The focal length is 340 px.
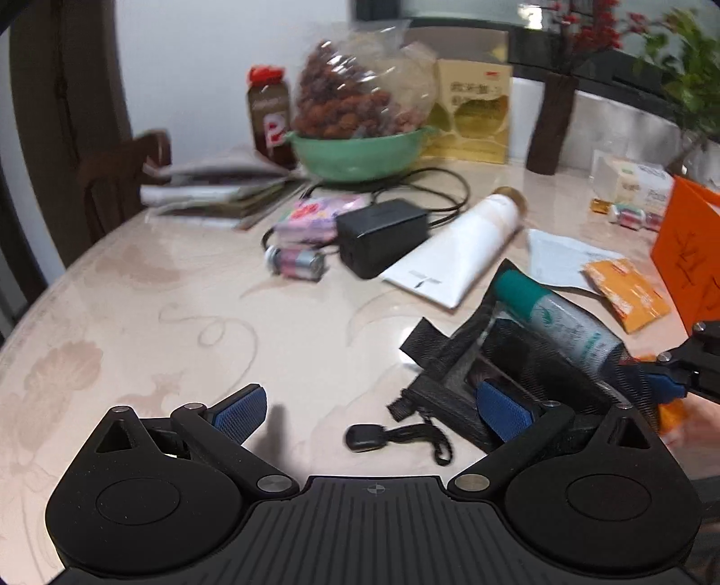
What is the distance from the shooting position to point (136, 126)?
2.010ft

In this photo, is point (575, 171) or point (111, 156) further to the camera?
point (111, 156)

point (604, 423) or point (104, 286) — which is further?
point (104, 286)

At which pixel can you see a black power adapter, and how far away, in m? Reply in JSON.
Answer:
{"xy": [383, 237], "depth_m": 0.239}

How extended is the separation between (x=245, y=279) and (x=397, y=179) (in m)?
0.252

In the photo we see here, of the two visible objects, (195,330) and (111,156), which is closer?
(195,330)

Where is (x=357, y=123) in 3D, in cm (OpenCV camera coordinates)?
(-1.8, -20.3, 33.8)

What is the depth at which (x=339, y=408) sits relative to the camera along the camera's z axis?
168 millimetres

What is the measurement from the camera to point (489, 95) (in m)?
0.409

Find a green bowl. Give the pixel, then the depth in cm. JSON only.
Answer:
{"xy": [360, 152], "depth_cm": 34.7}

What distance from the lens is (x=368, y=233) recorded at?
0.231m

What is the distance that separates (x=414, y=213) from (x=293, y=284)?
10.7 cm

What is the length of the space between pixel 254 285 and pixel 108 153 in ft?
2.178

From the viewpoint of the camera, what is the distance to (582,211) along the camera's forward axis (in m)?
0.345

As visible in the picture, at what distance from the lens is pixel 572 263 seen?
24.2 centimetres

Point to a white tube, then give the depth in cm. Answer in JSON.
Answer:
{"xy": [472, 235], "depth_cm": 24.6}

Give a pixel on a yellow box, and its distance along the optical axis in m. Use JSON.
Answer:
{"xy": [476, 111], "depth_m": 0.432}

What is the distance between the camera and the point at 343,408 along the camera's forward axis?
167 mm

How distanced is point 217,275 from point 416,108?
302 mm

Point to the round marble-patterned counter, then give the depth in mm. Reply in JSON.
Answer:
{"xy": [158, 288], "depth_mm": 262}

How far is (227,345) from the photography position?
20.5cm

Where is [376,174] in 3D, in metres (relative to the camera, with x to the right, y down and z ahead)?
(0.004, -0.154, 0.376)
